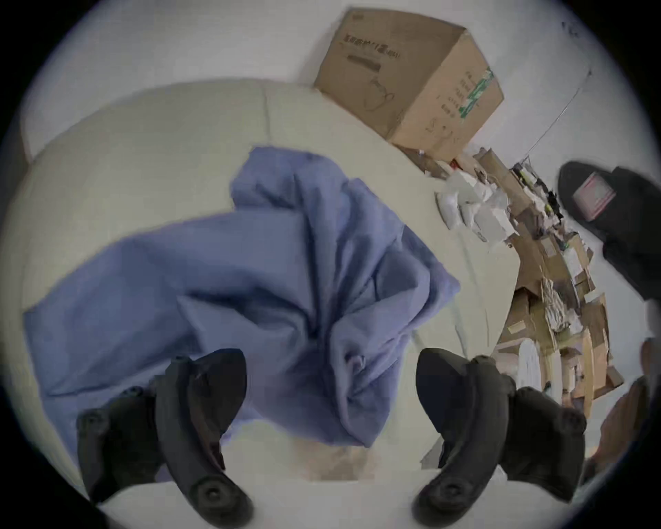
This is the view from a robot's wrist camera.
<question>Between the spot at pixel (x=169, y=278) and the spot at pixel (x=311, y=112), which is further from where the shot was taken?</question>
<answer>The spot at pixel (x=311, y=112), by depth.</answer>
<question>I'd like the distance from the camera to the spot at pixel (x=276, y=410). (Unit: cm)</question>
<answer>Around 12.1 centimetres.</answer>
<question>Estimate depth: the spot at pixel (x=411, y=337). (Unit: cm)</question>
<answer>That's 20.9 centimetres.</answer>
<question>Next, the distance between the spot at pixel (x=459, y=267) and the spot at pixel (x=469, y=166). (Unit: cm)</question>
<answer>That's roughly 95.2 centimetres.</answer>
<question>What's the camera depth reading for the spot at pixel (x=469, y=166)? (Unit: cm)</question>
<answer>85.0 centimetres, roughly.</answer>
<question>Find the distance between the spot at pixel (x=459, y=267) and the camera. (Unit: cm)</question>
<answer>32.8 centimetres.</answer>
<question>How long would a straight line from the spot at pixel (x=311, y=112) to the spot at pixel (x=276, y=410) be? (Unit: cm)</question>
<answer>Looks like 63.7 centimetres.</answer>
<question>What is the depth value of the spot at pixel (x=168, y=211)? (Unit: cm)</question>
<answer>It's roughly 17.0 centimetres from the lens.</answer>
